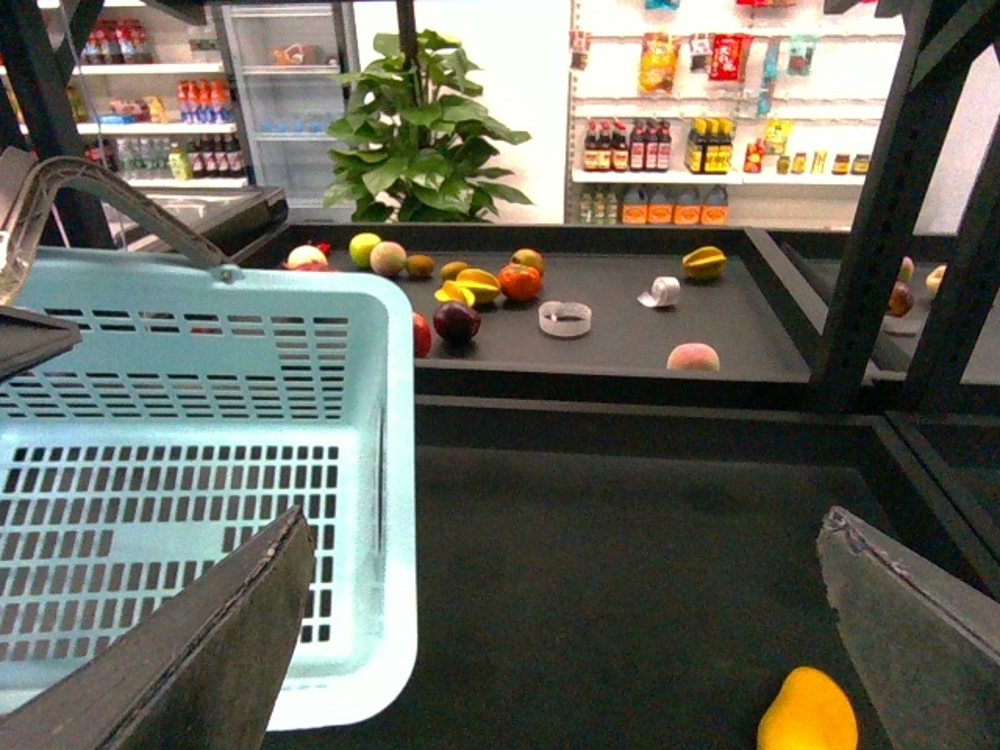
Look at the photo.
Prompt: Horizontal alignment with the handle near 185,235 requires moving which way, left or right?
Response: Left for the handle near 185,235.

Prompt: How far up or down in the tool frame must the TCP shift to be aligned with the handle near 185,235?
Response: Go 39mm down.

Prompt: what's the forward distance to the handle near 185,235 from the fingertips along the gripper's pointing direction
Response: Roughly 287mm.

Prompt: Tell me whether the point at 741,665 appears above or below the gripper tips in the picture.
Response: In the picture, the point at 741,665 is below the gripper tips.

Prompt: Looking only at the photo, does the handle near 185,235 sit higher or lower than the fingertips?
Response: In the photo, the handle near 185,235 appears higher than the fingertips.

